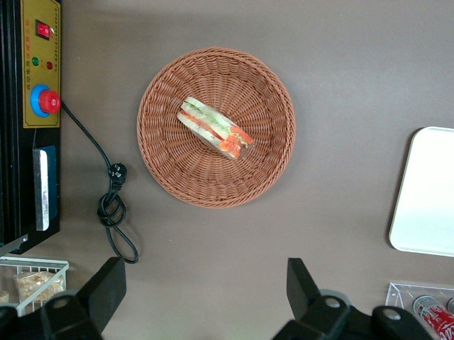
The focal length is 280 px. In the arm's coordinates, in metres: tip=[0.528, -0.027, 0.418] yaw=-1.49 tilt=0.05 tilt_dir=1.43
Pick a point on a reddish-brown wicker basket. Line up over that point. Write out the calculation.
Reddish-brown wicker basket: pixel (225, 78)
Spot straight below the gripper: (230, 168)
Error right in the picture ~ -0.007 m
Error up in the picture ~ 0.176 m
Picture right, in the arm's axes = (cos(yaw), sin(yaw)) = (cos(-1.49), sin(-1.49)) = (0.081, -0.997)
Picture up, in the arm's axes = (-sin(yaw), cos(yaw)) = (0.997, 0.081)
Move = error right * picture right + error up * picture up = -0.007 * (0.081, -0.997) + 0.176 * (0.997, 0.081) = (0.175, 0.021) m
New position = tip + move = (0.528, -0.027) + (0.175, 0.021) = (0.703, -0.006) m
Distance to move = sqrt(0.175**2 + 0.021**2) = 0.176 m
Lined up to begin with (within 0.02 m)? 0.176 >= 0.02, so no
